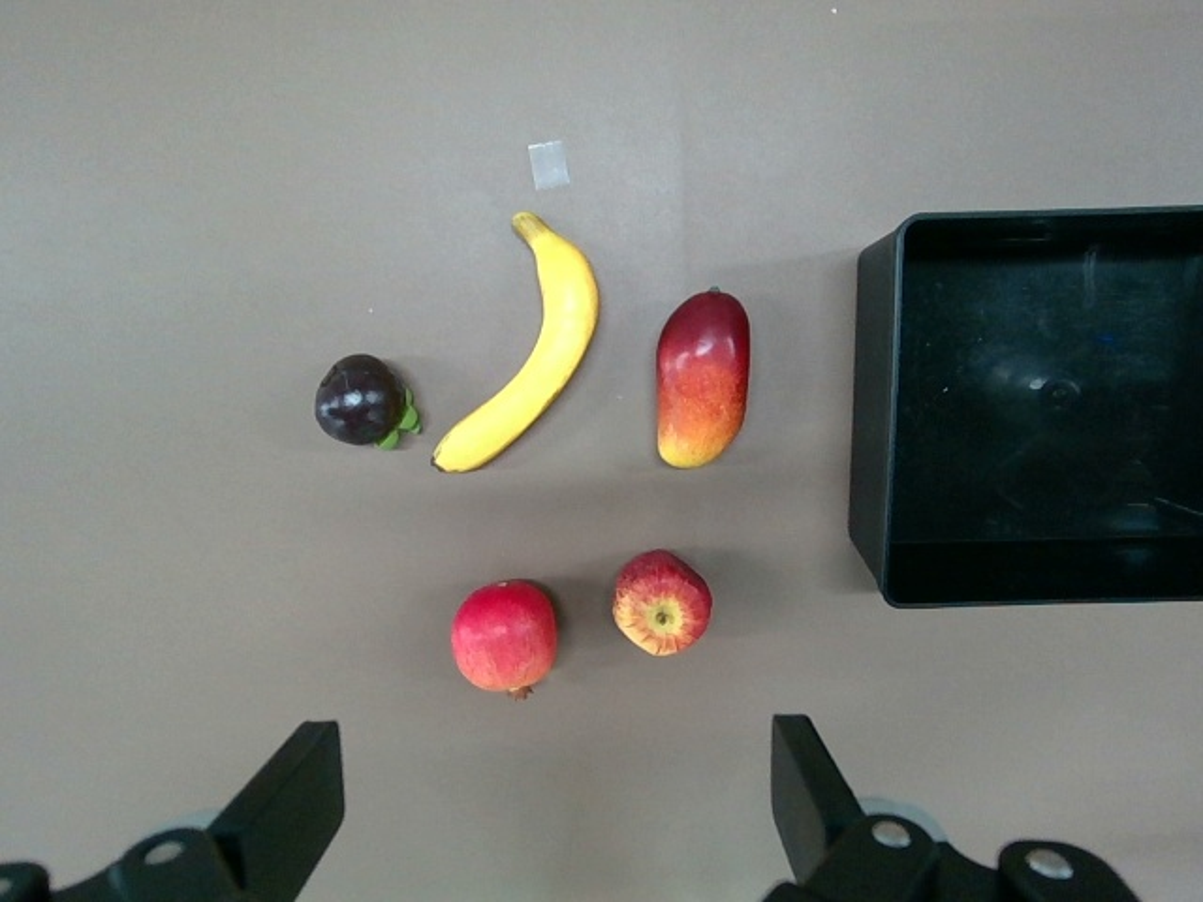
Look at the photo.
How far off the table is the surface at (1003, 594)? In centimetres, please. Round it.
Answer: 10 centimetres.
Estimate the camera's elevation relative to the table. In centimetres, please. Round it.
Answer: 53 centimetres.
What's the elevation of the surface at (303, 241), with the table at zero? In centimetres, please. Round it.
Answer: 0 centimetres.
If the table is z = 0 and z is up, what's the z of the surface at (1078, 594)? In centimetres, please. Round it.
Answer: 10 centimetres.
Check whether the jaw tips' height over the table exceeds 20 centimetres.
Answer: Yes.
